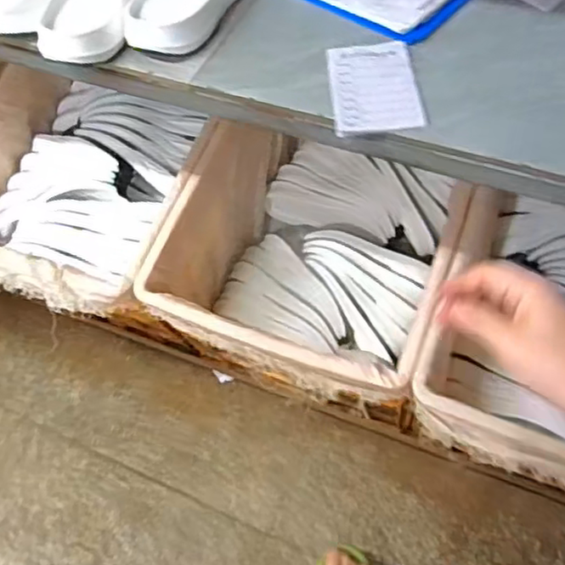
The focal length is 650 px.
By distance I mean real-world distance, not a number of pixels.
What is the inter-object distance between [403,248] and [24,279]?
0.72 metres

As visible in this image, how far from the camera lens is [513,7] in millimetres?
684

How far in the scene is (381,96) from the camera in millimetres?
624

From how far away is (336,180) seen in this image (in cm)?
139.7

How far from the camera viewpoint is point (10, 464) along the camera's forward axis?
59.96 inches

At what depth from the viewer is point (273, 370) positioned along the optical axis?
1039 mm

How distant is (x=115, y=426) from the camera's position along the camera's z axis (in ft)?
4.90

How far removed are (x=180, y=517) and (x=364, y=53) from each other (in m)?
1.08

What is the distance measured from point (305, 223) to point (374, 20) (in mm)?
739

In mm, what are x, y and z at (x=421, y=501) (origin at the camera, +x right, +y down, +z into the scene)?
(287, 442, 1362)

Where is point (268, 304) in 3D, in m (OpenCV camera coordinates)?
(-0.026, 0.042, 1.355)

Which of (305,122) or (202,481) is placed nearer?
(305,122)

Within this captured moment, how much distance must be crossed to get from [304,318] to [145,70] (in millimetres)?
737

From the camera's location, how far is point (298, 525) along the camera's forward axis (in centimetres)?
134.9

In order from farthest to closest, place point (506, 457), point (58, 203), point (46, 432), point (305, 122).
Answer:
1. point (46, 432)
2. point (58, 203)
3. point (506, 457)
4. point (305, 122)

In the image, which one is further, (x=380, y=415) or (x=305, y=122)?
(x=380, y=415)

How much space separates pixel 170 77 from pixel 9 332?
4.068 feet

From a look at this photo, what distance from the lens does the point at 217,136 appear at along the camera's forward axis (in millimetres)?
1136

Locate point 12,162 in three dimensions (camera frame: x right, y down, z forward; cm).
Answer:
(-56.4, -25.5, 137.1)

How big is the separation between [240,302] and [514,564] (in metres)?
0.73

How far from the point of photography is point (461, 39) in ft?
2.18

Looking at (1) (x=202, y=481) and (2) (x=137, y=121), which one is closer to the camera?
(2) (x=137, y=121)

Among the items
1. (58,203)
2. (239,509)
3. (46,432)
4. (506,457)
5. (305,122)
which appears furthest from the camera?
(46,432)
